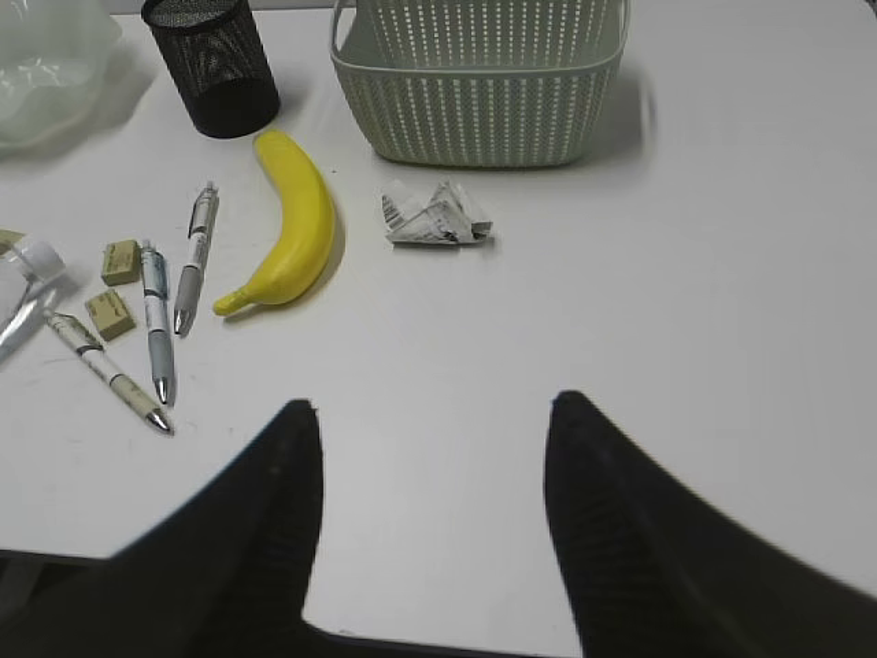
Q: If the bottle at pixel (32, 263) and the banana were packed in a box in reverse order from how the photo shows them, which side would the banana be on, right or left?
A: Left.
Q: Suppose a grasp at the current spot misses the bottle at pixel (32, 263). Seen from the camera, which side of the bottle at pixel (32, 263) did the empty grasp land on, left or right?
A: Right.
Q: Where would you grab the banana, its right or left side, to pull it in toward the middle of the image?
A: Right.
